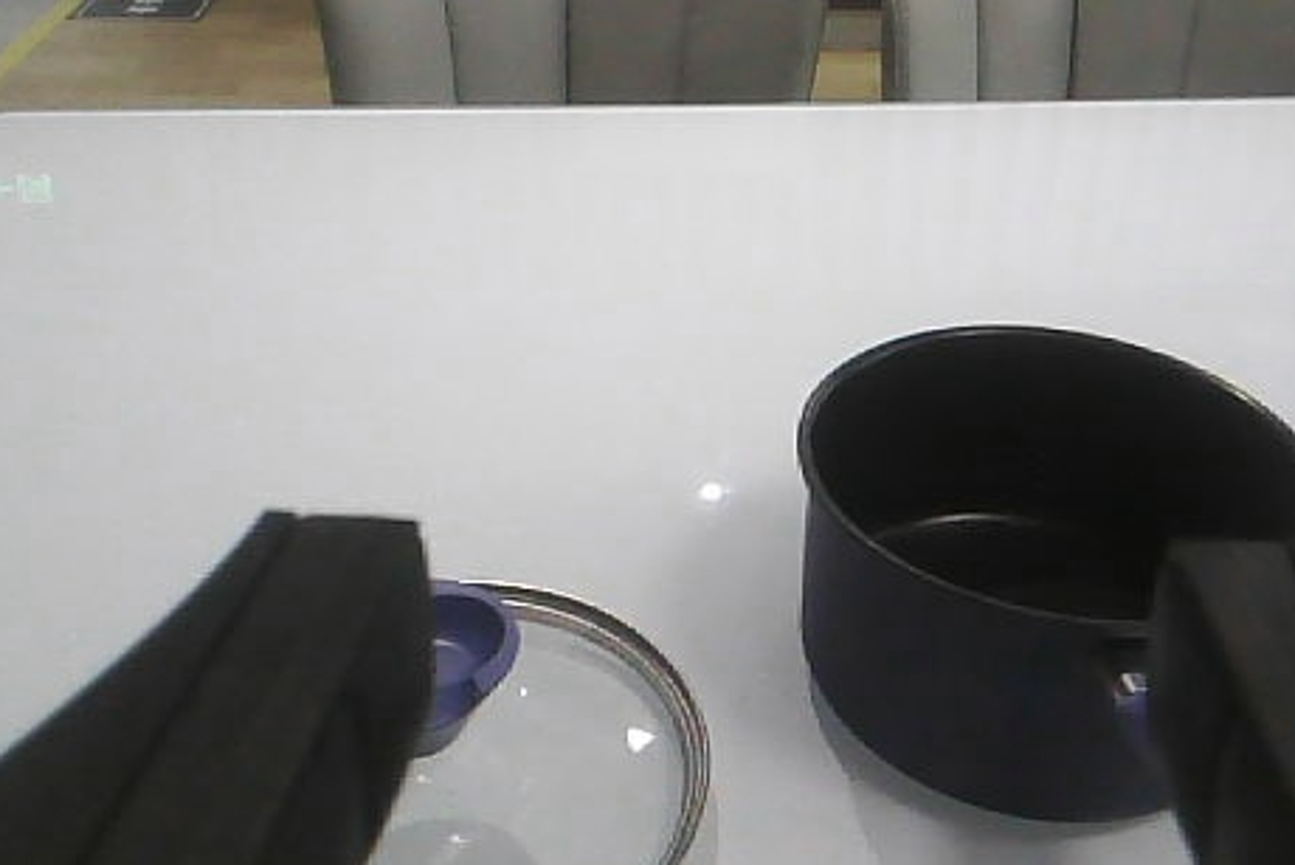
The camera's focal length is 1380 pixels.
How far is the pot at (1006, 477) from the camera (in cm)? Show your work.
True span ≈ 17.1 cm
Opposite edges: (887, 758), (1143, 350)
Apparent span = √((1143 − 887)² + (758 − 350)²) = 482 px
Depth = focal length × true span ÷ apparent span = 1380 × 17.1 ÷ 482 = 49.0 cm
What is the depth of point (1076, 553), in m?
0.529
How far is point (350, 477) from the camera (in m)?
0.559
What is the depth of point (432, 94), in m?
1.332
